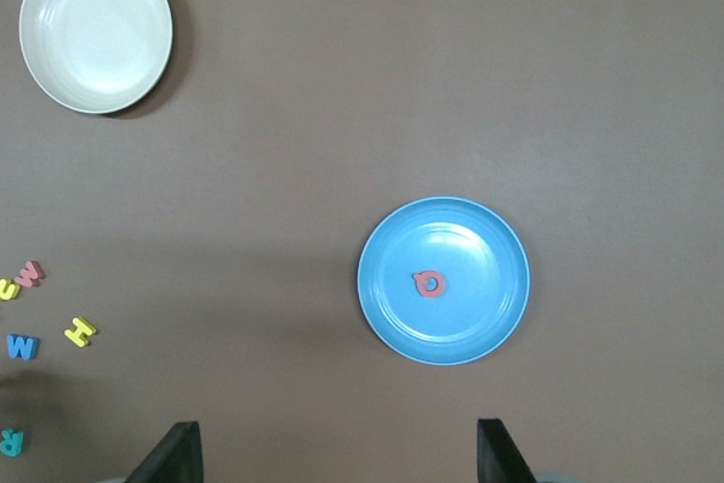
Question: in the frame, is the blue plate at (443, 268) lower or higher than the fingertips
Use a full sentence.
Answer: In the frame, the blue plate at (443, 268) appears higher than the fingertips.

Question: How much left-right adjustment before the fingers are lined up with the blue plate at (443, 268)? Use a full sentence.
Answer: The side-to-side move that centers the gripper on the blue plate is 0.100 m right.

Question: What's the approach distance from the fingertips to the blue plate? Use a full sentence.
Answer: The approach-axis offset between the TCP and the blue plate is 0.398 m.

